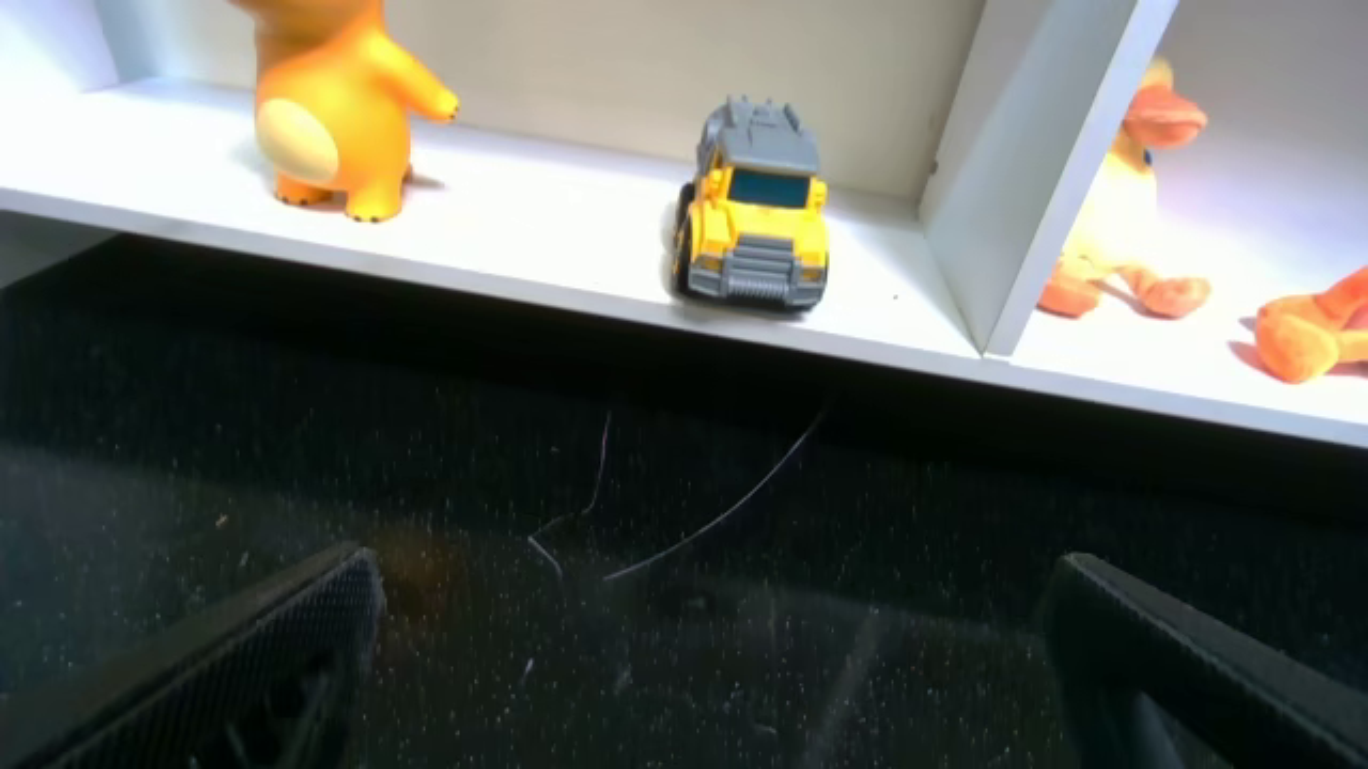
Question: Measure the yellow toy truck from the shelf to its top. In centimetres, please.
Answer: It's 6.9 cm tall.

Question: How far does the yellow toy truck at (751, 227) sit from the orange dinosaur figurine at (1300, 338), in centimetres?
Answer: About 25.9 cm apart.

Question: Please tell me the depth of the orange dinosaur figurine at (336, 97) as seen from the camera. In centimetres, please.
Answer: 29.4 cm, roughly.

